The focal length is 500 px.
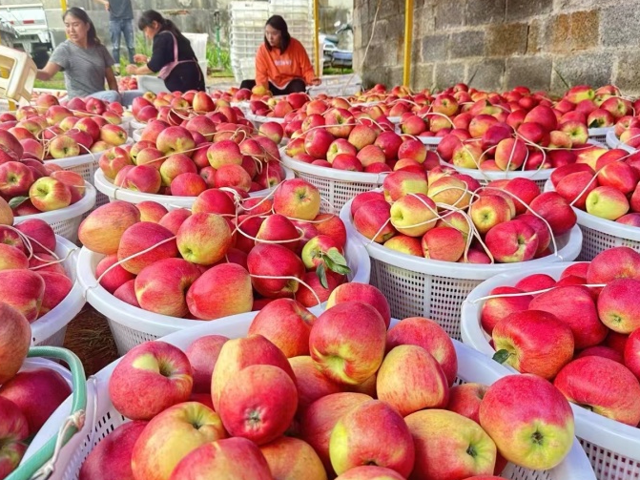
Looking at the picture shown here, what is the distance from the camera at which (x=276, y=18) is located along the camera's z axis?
230 inches

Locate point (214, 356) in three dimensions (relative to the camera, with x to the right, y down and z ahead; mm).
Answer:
(-213, 234, 1020)

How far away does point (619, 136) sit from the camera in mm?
2809

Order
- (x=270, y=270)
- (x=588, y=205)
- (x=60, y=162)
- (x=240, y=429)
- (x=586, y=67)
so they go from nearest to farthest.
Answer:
(x=240, y=429) < (x=270, y=270) < (x=588, y=205) < (x=60, y=162) < (x=586, y=67)

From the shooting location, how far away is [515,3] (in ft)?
14.5

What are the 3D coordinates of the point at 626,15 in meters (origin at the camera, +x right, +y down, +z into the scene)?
(2.18, -1.59, 3.53)

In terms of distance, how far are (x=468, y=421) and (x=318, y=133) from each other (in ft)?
6.92

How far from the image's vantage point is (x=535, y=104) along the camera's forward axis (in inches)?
133

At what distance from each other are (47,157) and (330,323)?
252 cm

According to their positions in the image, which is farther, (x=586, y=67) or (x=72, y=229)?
(x=586, y=67)

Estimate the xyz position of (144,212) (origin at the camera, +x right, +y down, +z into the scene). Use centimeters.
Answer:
(-62, -10, 178)

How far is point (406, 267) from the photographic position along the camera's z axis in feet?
5.47

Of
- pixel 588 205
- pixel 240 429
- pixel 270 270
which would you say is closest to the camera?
pixel 240 429

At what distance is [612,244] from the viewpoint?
1.83 metres

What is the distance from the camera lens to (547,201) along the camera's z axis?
1.81m

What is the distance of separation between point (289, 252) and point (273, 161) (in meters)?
1.15

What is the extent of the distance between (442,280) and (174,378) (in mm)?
1006

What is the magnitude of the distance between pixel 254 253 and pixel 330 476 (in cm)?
76

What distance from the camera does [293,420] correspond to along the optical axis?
2.90 feet

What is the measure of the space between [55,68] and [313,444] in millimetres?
5352

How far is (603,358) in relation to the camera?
3.45 feet

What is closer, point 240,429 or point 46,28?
point 240,429

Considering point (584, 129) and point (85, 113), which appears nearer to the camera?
point (584, 129)
